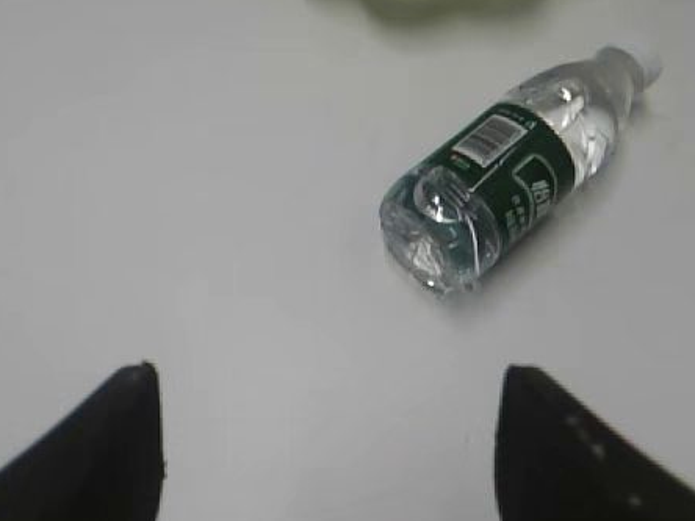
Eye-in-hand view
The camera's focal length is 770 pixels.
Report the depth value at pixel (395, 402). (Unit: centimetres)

35 centimetres

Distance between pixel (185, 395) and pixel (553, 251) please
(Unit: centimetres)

19 centimetres

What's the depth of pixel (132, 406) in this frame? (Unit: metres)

0.10 metres

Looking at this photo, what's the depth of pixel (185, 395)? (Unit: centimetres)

36 centimetres

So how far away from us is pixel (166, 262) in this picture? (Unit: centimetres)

39 centimetres

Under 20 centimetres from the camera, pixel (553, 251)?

no

